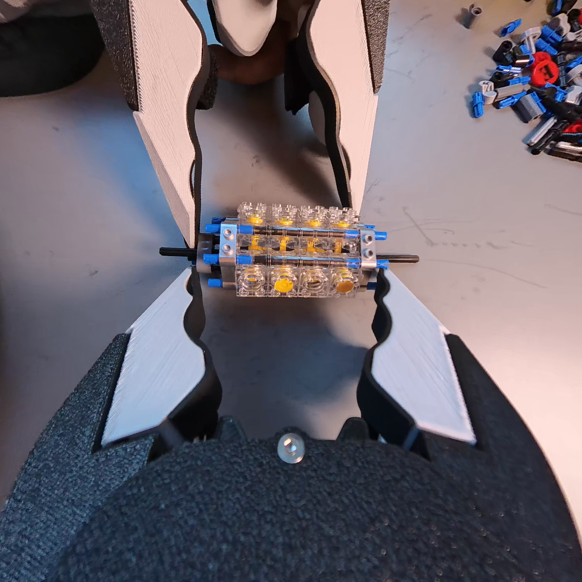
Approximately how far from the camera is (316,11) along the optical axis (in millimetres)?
99

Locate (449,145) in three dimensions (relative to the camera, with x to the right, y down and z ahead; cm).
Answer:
(10.7, -9.7, 16.4)

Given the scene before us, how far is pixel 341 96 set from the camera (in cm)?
11.4

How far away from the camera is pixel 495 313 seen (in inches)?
5.68

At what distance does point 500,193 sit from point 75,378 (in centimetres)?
29.3

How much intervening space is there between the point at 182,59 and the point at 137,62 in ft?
0.054

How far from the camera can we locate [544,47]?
0.166 metres

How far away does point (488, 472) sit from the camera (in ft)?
0.170

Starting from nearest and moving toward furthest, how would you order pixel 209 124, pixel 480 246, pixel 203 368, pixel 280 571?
pixel 280 571 < pixel 203 368 < pixel 480 246 < pixel 209 124

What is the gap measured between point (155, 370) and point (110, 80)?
0.793ft

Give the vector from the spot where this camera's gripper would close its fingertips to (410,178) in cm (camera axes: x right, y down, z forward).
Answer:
(7.9, -6.0, 0.9)

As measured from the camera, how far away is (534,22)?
17.5 centimetres

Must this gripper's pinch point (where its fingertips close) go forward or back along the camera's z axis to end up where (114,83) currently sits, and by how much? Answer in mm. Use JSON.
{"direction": "forward", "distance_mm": 36}

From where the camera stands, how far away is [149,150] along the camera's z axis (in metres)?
0.111

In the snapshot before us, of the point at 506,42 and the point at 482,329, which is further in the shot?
the point at 506,42

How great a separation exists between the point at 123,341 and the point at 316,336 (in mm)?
98

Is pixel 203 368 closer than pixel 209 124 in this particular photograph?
Yes

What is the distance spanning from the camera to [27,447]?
0.146 metres

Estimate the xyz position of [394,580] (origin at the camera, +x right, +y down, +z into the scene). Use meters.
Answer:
(0.016, 0.043, 0.037)

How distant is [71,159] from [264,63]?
15.4cm

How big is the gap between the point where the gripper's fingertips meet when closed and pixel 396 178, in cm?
9.3

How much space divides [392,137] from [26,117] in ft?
0.903

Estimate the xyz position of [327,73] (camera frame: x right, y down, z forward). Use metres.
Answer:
(0.016, -0.097, 0.109)

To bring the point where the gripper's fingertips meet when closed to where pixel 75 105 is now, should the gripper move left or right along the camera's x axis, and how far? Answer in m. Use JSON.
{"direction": "left", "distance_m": 0.165}

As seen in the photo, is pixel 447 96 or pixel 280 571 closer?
pixel 280 571

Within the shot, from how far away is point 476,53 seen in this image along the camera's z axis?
17.4 centimetres

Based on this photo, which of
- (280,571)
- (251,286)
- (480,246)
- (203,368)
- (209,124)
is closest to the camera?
(280,571)
